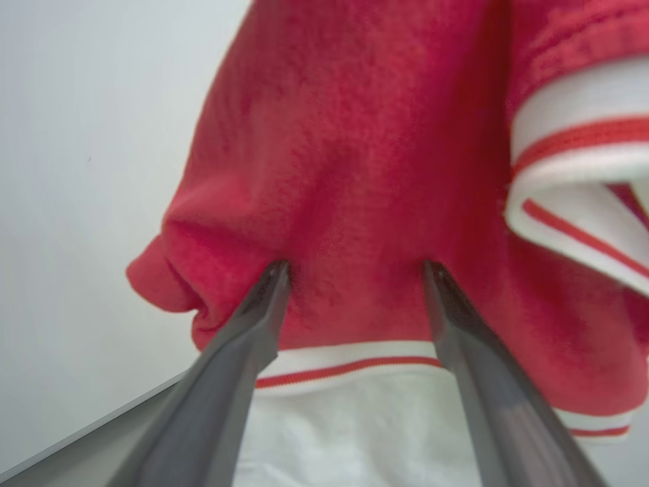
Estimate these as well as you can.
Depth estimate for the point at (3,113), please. 14.2 in.
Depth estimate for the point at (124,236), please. 20.2 in.
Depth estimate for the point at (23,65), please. 14.0 in.
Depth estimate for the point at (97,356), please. 21.6 in.
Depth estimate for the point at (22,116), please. 14.6 in.
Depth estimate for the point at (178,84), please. 19.2 in.
